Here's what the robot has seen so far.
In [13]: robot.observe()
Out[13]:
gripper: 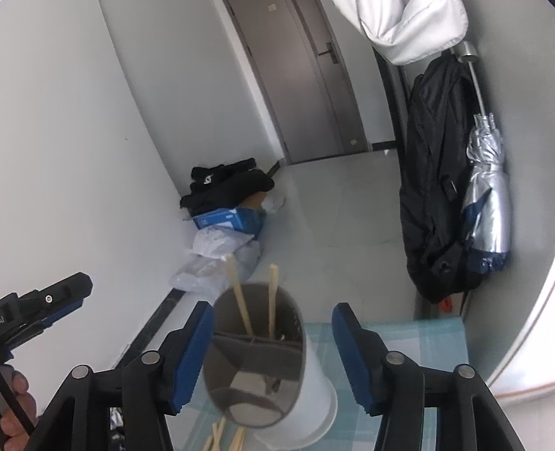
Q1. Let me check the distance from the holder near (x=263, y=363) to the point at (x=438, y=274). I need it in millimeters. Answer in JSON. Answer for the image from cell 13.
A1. {"value_mm": 323}

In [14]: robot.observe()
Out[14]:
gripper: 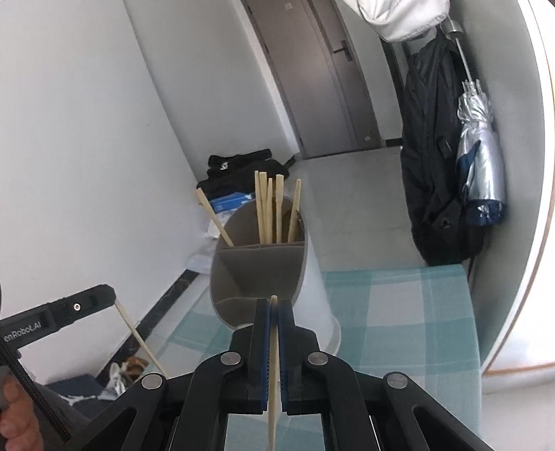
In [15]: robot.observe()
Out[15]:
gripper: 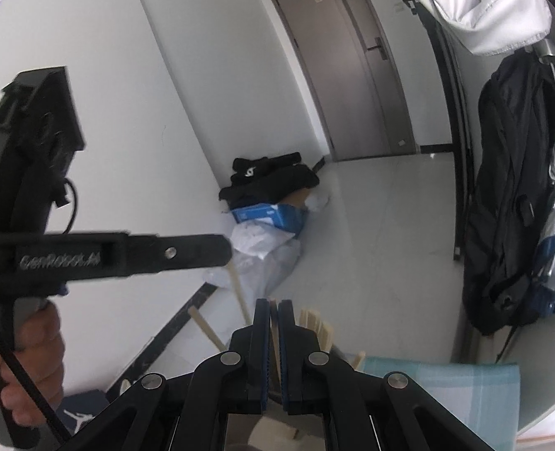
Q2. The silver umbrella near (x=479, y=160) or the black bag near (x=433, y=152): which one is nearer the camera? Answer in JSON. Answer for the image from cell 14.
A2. {"value": "silver umbrella"}

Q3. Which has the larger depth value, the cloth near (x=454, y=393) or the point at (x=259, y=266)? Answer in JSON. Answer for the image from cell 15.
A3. {"value": "point at (x=259, y=266)"}

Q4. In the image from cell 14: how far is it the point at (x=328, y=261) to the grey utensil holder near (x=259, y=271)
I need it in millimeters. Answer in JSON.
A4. {"value_mm": 888}

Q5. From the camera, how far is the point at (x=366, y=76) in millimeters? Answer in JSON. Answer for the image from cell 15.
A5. {"value_mm": 1864}

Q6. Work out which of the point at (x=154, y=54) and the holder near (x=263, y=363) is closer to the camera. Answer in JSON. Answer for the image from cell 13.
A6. {"value": "holder near (x=263, y=363)"}

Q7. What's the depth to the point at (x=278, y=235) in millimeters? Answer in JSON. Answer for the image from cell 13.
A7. {"value_mm": 1492}

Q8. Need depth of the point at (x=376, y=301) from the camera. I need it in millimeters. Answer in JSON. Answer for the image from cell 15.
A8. {"value_mm": 876}

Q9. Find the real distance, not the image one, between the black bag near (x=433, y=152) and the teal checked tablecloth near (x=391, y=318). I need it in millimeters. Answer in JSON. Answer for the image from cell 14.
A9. {"value_mm": 283}

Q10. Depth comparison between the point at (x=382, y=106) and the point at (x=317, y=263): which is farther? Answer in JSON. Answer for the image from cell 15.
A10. {"value": "point at (x=382, y=106)"}

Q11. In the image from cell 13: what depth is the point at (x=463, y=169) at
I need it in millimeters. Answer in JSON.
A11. {"value_mm": 300}

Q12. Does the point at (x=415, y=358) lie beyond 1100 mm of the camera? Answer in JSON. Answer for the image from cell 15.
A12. {"value": false}

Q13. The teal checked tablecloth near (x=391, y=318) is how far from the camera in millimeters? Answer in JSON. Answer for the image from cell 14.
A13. {"value_mm": 281}

